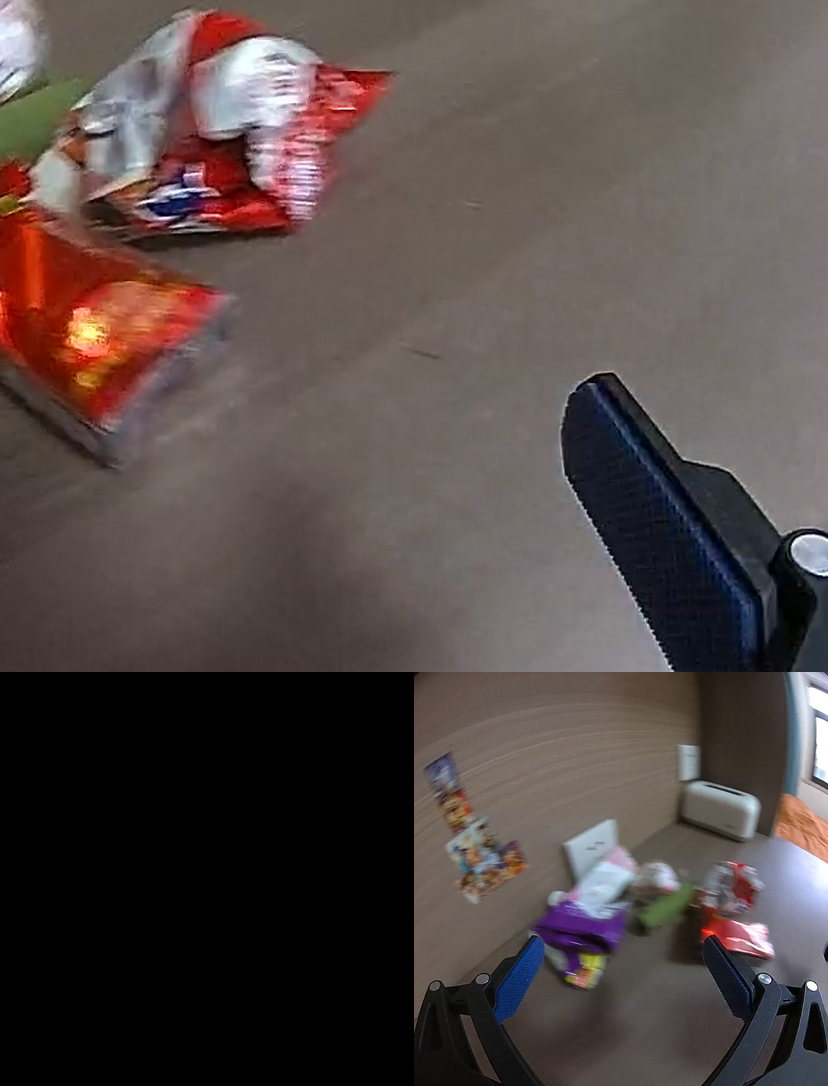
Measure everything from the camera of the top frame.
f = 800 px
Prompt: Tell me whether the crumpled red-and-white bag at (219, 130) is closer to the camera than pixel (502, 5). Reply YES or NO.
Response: YES

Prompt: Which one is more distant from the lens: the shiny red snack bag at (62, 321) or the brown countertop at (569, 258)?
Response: the brown countertop

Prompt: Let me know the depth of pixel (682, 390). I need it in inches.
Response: 8.9 in

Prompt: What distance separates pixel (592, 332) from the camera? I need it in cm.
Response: 23.7 cm

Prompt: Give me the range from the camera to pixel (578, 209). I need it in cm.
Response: 26.2 cm

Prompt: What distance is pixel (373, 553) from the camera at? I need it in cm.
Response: 20.1 cm

